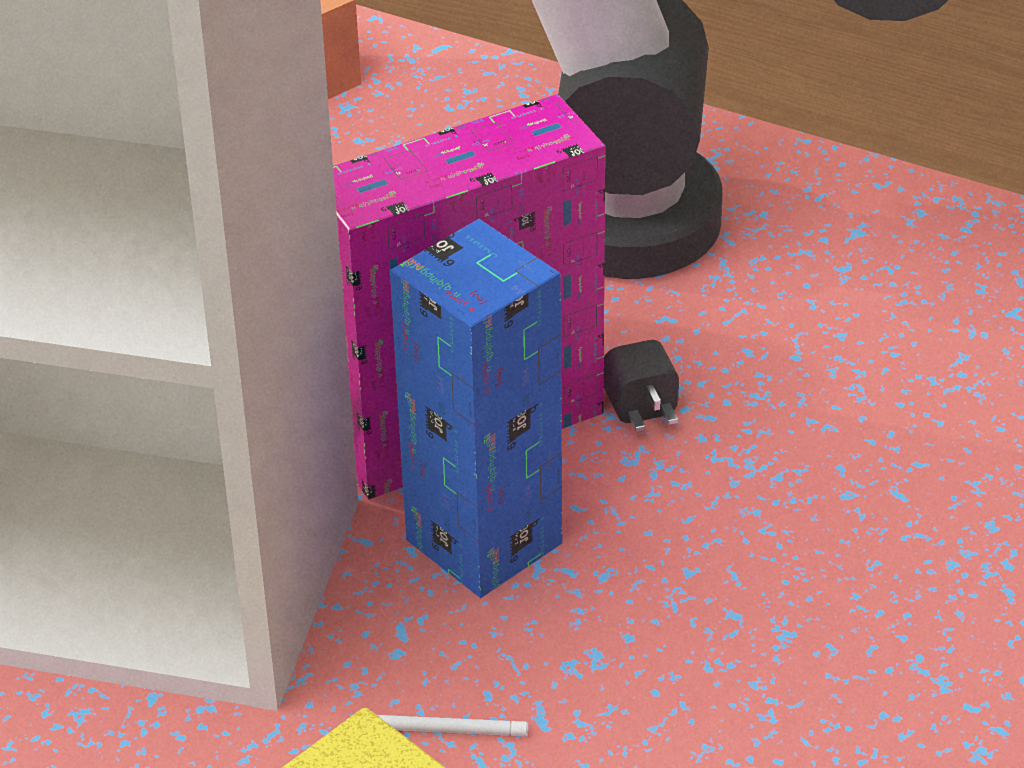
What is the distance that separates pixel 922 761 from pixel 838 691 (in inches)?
2.69

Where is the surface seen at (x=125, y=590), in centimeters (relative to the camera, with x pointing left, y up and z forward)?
(23.1, -12.3, 162.6)

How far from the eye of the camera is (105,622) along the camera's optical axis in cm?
160.7

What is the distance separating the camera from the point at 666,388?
1738 mm

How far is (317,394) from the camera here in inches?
61.52

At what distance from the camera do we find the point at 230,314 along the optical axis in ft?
4.507

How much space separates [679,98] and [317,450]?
1.195 ft

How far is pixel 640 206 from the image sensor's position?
184.7cm

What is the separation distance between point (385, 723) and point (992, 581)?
389 millimetres

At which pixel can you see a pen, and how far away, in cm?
(457, 725), 155.3 cm

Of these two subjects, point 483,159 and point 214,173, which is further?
point 483,159

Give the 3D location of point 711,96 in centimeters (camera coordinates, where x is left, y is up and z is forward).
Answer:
(-26.2, 37.7, 356.8)

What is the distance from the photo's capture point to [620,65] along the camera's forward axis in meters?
1.768

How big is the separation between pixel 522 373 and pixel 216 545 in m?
0.236

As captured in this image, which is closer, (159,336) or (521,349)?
(159,336)

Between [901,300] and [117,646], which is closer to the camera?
[117,646]

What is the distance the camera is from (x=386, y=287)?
1599mm

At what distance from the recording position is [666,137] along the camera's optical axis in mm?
1786
